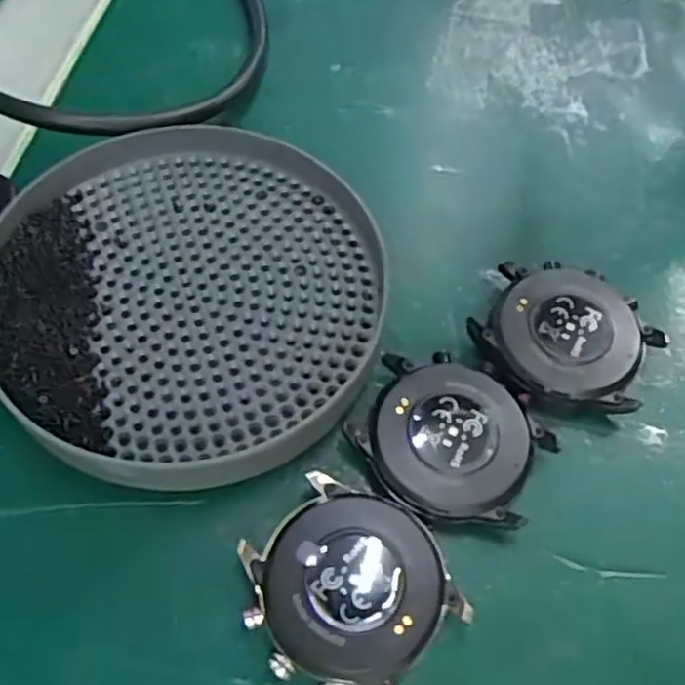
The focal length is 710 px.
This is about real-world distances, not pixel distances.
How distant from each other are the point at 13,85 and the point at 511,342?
0.646ft

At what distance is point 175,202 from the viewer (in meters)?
0.23

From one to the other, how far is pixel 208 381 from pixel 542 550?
0.328ft

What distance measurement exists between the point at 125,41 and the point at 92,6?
0.03m

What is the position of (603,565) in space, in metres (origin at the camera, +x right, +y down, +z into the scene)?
(0.068, 0.058, 0.183)

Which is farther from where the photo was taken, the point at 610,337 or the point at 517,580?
the point at 610,337

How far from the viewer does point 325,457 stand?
195mm

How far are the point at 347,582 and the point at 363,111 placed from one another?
0.17m

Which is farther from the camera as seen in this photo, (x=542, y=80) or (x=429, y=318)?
(x=542, y=80)

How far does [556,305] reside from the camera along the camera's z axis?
21.0 centimetres

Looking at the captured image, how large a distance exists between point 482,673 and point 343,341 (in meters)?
0.09

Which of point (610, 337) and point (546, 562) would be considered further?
point (610, 337)

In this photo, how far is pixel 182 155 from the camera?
237 millimetres

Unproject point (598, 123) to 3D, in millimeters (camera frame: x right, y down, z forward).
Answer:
(95, -81, 266)

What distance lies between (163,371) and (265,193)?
7.0cm

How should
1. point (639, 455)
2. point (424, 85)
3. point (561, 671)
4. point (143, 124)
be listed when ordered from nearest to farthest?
point (561, 671) → point (639, 455) → point (143, 124) → point (424, 85)

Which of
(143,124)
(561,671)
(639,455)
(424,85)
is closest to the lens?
(561,671)

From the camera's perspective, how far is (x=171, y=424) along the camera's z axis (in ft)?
0.62

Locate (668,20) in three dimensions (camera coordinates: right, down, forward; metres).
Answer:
(0.134, -0.133, 0.296)

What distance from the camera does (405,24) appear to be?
289 mm

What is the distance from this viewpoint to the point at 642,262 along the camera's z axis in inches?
9.10

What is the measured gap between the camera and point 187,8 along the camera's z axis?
0.942 feet

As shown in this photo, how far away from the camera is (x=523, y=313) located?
8.25 inches
